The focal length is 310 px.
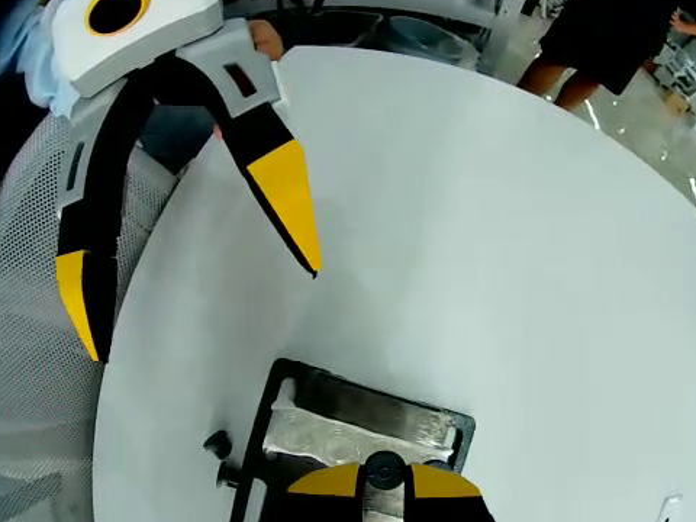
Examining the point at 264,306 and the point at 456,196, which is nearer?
the point at 264,306

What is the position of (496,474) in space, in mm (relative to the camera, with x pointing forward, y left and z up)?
(151, -99, -142)

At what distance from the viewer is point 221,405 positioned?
0.586 ft

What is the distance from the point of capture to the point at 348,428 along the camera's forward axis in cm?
12.9

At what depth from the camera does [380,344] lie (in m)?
0.192

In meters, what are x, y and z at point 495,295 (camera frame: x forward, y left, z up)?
(0.202, -0.106, -0.022)

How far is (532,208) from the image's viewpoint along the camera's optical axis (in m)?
0.232

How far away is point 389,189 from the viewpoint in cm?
23.9

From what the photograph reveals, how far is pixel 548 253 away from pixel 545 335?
7.1 centimetres

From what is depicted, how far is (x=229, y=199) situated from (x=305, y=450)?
20.0 centimetres

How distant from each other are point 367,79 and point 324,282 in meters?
0.245

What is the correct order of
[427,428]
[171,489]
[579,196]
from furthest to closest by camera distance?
[579,196] → [171,489] → [427,428]

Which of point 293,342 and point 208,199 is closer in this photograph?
point 293,342

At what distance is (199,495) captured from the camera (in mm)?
152

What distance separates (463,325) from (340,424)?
110mm

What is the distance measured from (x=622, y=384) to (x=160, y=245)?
417 mm

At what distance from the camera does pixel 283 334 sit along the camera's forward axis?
19.6 cm

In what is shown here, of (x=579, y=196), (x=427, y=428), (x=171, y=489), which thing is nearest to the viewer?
(x=427, y=428)

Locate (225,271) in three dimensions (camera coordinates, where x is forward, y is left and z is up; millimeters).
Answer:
(216, 91, -5)

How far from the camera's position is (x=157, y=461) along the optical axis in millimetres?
161

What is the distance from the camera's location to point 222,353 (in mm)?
193

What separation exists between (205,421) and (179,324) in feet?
0.241

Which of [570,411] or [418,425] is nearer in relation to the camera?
[418,425]
